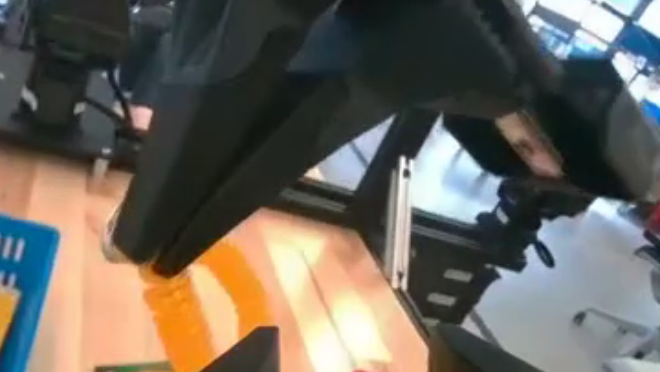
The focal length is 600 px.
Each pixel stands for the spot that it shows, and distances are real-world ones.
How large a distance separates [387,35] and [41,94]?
0.515 meters

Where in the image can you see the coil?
(206,286)

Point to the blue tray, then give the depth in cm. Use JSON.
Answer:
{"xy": [11, 251], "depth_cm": 36.1}

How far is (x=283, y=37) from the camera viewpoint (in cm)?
11.2

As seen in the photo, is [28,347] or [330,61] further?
[28,347]

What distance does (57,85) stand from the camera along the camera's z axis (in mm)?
548

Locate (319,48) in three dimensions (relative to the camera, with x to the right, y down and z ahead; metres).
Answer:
(-0.002, -0.028, 0.126)

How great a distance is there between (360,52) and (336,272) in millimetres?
509

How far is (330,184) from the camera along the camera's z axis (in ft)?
2.481

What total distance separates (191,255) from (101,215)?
432 mm

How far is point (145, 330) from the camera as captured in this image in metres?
0.409

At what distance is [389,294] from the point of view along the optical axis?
625 millimetres

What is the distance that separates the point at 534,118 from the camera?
15.2 cm

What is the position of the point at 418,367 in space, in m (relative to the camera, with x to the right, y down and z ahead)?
(0.080, 0.163, 0.523)

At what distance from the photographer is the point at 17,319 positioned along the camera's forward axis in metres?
0.333

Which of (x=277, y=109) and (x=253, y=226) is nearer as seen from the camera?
(x=277, y=109)

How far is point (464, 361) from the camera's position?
3.44 inches

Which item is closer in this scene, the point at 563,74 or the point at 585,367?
the point at 563,74

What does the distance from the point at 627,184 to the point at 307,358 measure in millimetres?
357
